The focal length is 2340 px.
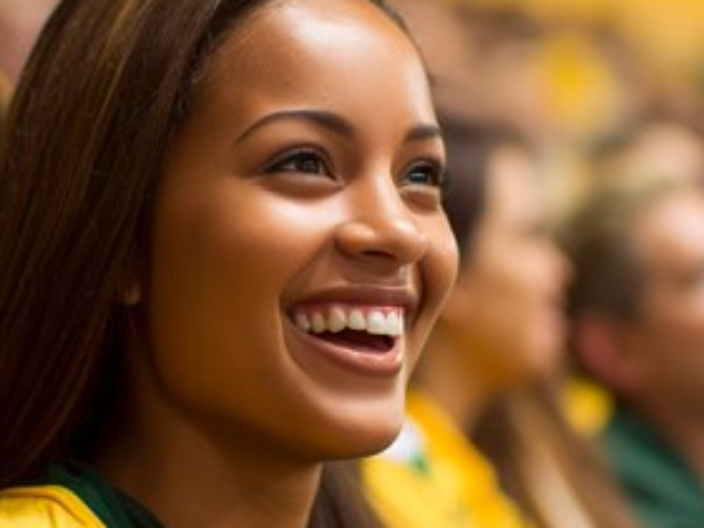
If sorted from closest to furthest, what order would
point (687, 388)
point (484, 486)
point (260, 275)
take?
1. point (260, 275)
2. point (484, 486)
3. point (687, 388)

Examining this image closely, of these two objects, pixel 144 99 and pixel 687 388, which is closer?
pixel 144 99

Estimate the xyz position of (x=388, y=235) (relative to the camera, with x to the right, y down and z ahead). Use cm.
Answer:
(3, -2, 176)

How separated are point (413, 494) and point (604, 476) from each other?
0.56 meters

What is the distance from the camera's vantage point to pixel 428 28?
5.69 metres

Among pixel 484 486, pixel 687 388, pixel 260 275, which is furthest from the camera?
pixel 687 388

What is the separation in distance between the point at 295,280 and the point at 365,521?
335mm

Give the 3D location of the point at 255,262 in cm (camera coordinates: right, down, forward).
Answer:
(-7, 0, 174)

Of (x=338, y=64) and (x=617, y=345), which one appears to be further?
(x=617, y=345)

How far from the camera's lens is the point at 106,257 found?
1772 mm

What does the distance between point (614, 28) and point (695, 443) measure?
4873 mm

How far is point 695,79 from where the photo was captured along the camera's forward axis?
7912mm

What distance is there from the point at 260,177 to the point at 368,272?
0.36ft

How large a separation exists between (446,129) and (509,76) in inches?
128

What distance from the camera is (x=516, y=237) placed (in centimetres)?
302

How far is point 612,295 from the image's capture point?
3370 mm

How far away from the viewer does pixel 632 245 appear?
3366mm

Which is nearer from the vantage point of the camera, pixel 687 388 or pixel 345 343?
pixel 345 343

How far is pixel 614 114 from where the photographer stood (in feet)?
22.7

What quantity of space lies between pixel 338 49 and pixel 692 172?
10.8 feet

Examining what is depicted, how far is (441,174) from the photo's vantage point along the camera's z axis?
1.86 metres

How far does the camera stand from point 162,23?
1786 millimetres

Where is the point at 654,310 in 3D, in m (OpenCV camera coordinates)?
(0.43, 0.07, 3.34)
